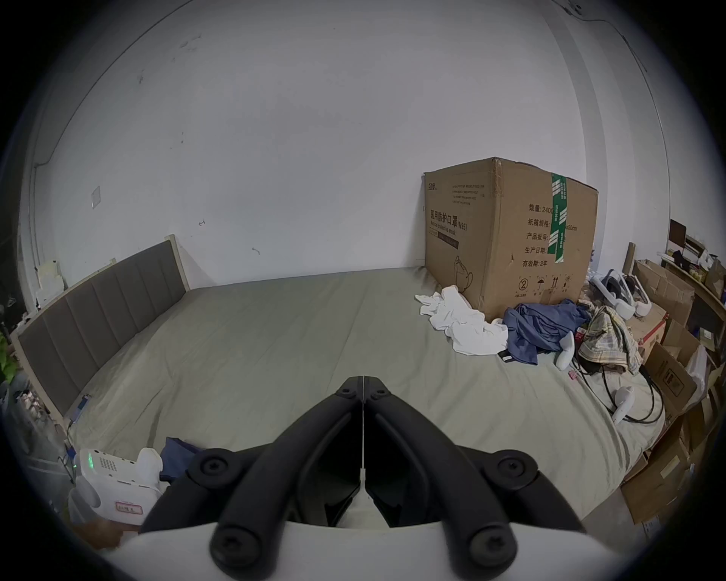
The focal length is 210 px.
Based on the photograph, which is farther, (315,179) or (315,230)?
(315,230)

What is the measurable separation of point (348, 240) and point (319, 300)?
1.321 feet

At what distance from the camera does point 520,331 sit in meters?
0.485

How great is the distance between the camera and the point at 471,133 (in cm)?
84.8

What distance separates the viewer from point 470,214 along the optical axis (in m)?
0.585

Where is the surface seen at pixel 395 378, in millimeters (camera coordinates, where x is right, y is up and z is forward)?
(75, -198, 459)

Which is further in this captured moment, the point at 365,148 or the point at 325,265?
the point at 325,265

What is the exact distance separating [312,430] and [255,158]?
3.989ft

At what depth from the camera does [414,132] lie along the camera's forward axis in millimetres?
860

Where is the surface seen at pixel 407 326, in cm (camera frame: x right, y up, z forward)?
(13.8, -10.8, 64.3)

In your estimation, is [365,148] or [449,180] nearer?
[449,180]

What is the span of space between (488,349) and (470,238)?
34.4cm

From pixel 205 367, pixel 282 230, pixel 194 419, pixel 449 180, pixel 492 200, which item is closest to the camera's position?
pixel 194 419

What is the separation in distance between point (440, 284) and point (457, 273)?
0.627 feet

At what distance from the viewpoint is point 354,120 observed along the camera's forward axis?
82.8 centimetres

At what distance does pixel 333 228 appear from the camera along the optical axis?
3.485 feet

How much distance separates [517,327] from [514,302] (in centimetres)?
11.9

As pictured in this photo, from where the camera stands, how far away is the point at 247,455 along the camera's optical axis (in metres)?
0.052

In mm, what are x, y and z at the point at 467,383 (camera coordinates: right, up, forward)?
(235, -207, 419)

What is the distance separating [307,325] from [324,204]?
25.01 inches

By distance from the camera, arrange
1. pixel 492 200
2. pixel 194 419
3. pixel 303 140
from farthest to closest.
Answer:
pixel 303 140 → pixel 492 200 → pixel 194 419

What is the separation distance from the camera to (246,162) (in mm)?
879

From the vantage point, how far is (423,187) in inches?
38.92
